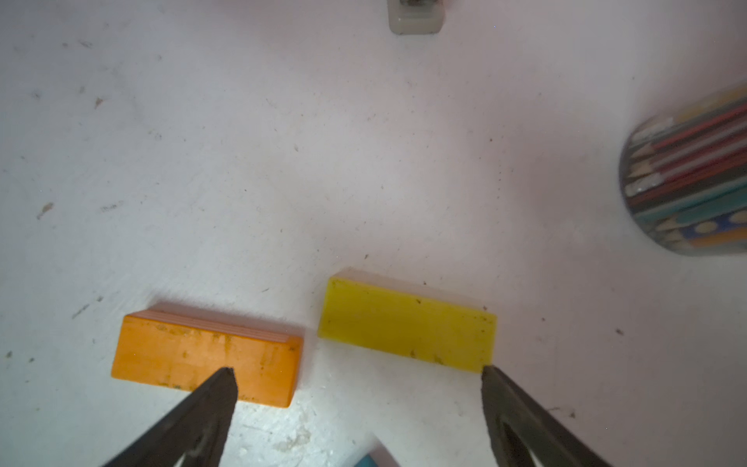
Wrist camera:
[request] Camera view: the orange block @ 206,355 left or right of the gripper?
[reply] left
